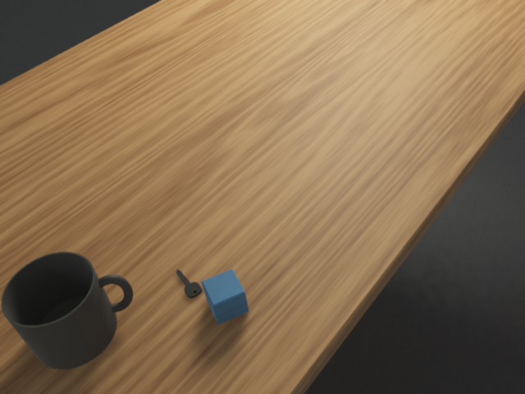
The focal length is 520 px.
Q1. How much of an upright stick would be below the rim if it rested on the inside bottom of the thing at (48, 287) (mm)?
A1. 77 millimeters

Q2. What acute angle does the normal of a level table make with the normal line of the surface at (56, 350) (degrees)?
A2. 89 degrees

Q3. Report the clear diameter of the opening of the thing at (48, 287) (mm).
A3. 90 millimeters

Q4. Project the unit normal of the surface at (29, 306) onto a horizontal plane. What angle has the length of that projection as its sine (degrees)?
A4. 90 degrees

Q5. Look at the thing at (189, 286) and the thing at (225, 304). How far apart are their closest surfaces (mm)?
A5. 13 millimeters

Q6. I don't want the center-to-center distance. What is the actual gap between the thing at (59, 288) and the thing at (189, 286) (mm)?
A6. 61 millimeters

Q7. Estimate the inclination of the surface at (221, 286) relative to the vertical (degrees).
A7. 90 degrees

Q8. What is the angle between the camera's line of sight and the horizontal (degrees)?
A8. 43 degrees

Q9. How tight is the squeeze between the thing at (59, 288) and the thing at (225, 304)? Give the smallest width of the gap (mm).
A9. 74 millimeters

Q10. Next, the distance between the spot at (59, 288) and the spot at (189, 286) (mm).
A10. 147 millimeters

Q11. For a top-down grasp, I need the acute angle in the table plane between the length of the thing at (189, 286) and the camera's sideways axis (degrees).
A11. 54 degrees

